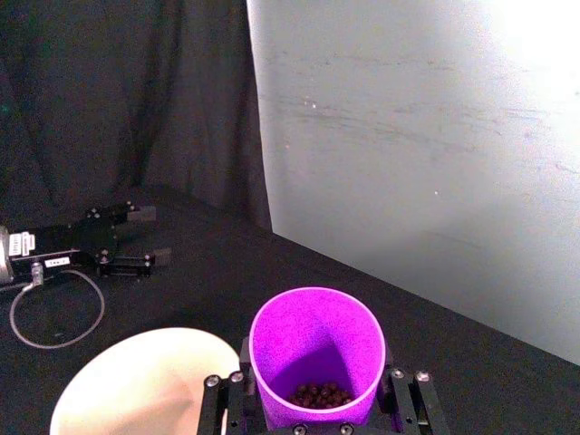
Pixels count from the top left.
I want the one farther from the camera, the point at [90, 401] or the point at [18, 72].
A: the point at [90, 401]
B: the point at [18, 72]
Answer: B
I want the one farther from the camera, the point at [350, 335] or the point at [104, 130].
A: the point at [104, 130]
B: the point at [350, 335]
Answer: A
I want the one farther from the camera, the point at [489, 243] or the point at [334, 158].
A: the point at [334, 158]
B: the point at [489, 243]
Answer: A
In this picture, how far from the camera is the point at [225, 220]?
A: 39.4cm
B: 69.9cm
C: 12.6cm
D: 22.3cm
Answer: B
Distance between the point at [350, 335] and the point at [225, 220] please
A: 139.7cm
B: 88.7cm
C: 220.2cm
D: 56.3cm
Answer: D
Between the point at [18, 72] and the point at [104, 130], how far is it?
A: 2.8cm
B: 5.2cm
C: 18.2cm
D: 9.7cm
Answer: C
